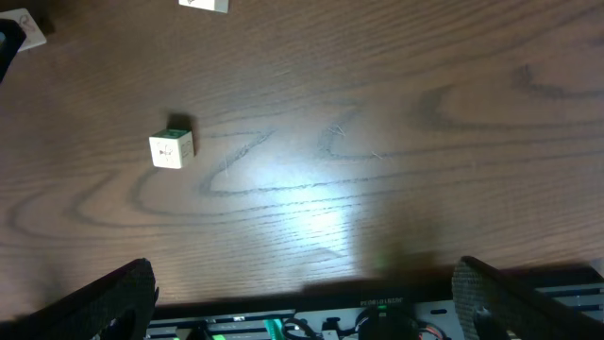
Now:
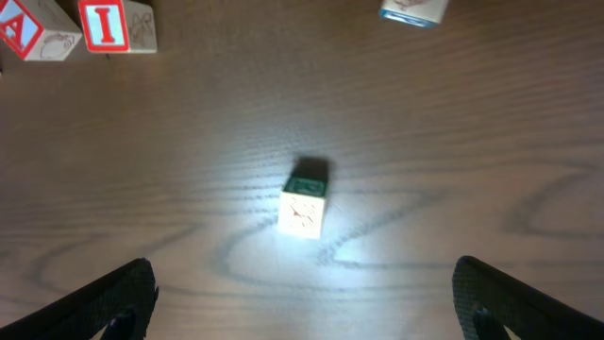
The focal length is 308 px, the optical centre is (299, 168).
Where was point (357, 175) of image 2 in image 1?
[210, 123]
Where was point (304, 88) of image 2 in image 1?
[161, 62]
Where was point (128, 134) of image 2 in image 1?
[54, 106]
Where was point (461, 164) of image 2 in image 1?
[276, 109]
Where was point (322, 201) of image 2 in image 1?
[176, 141]
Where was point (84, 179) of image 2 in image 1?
[31, 144]
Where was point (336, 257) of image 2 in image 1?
[212, 188]
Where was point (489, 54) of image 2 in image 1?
[273, 26]
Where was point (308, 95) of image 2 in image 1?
[164, 67]
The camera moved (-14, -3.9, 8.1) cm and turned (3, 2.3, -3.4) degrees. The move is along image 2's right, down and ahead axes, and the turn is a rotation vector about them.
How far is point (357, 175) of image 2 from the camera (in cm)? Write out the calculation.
In image 1: (210, 123)
Lens distortion: small
With the camera's turn undone = (210, 123) rotated by (-3, -2.3, 3.4) degrees = (199, 133)
Shift in x = 199 - 357 = -158 px
Pixels from centre = 199 - 299 = -100 px
Depth = (focal length · move right - pixels from centre · move ahead) / shift = (308 · (-14) - (-100) · 8.1) / (-158) = (-4312 - (-810)) / (-158) = -3502 / (-158) = 22.2 cm
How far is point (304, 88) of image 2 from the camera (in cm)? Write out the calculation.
In image 1: (161, 62)
Lens distortion: small
With the camera's turn undone = (161, 62) rotated by (-3, -2.3, 3.4) degrees = (155, 70)
Shift in x = 155 - 304 = -149 px
Pixels from centre = 155 - 299 = -144 px
Depth = (focal length · move right - pixels from centre · move ahead) / shift = (308 · (-14) - (-144) · 8.1) / (-149) = (-4312 - (-1166.4)) / (-149) = -3145.6 / (-149) = 21.1 cm
